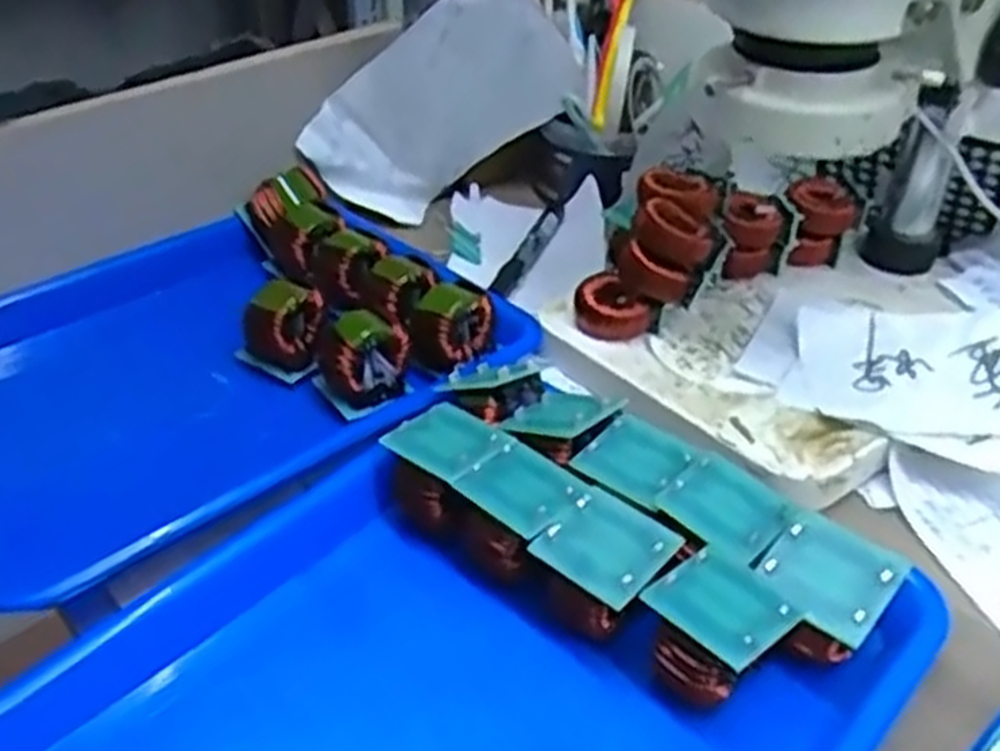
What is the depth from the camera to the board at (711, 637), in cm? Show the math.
Edge pixels: (759, 577), (660, 681)
Physical span across the view: about 5.6 cm
Span in pixels = sqrt((759 - 660)^2 + (681 - 577)^2) = 144 px
Focal length: about 1000 px
Distance from the camera = focal length * physical span / span in pixels = 1000 * 5.6 / 144 = 38.9 cm
